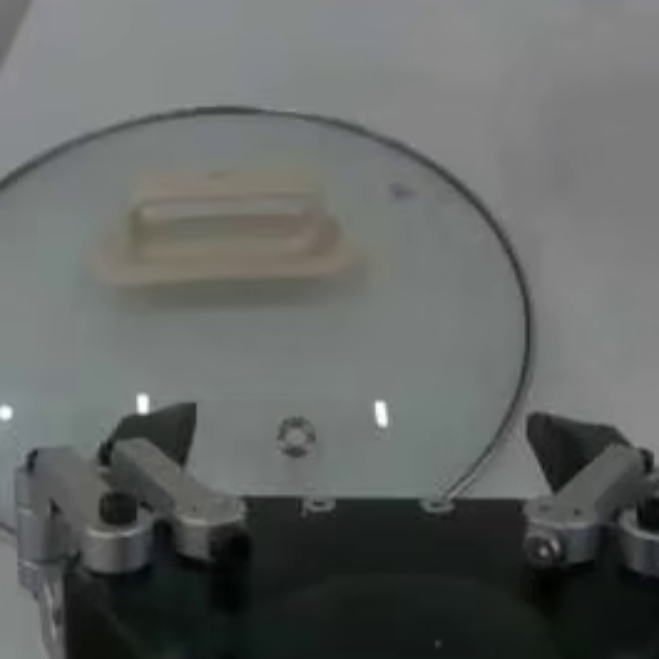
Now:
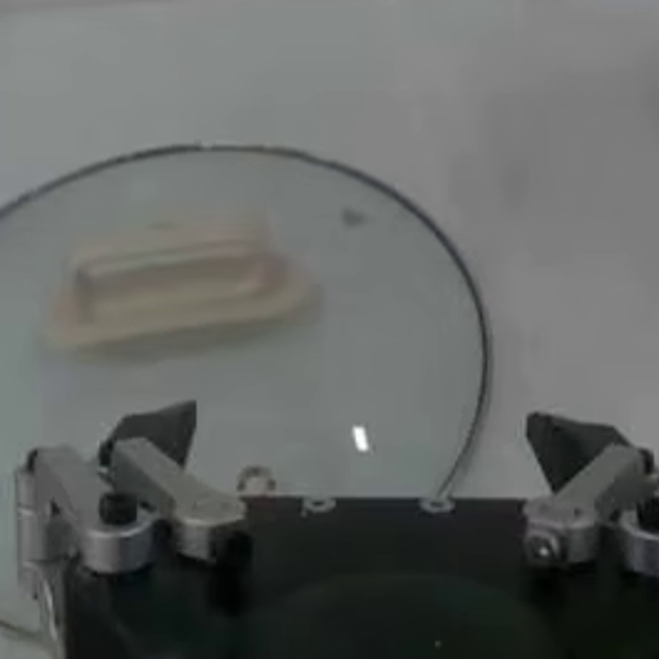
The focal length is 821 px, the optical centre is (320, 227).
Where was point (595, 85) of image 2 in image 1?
[648, 88]
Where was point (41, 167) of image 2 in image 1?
[93, 115]
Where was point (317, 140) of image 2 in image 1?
[368, 115]
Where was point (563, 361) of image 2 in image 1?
[604, 350]
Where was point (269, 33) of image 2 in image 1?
[326, 8]
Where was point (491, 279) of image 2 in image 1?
[536, 264]
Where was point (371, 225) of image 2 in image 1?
[420, 200]
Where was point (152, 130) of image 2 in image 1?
[205, 90]
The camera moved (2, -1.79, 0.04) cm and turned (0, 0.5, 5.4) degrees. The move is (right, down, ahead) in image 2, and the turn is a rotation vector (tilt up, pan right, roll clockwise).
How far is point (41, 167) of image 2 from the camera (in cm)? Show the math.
In image 1: (93, 115)
Lens distortion: small
With the camera's turn undone = (93, 115) rotated by (0, -0.5, -5.4) degrees = (76, 137)
Disparity in x = 76 - 41 = 35 px
Pixels from centre = 76 - 320 = -244 px
Depth = (focal length * move right - pixels from centre * move ahead) / disparity = (821 * 2 - (-244) * 0.04) / 35 = (1642 - (-9.76)) / 35 = 1651.76 / 35 = 47.2 cm
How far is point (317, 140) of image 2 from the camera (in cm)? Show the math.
In image 1: (368, 115)
Lens distortion: small
With the camera's turn undone = (368, 115) rotated by (0, -0.5, -5.4) degrees = (350, 111)
Disparity in x = 350 - 317 = 33 px
Pixels from centre = 350 - 320 = 30 px
Depth = (focal length * move right - pixels from centre * move ahead) / disparity = (821 * 2 - 30 * 0.04) / 33 = (1642 - 1.2) / 33 = 1640.8 / 33 = 49.7 cm
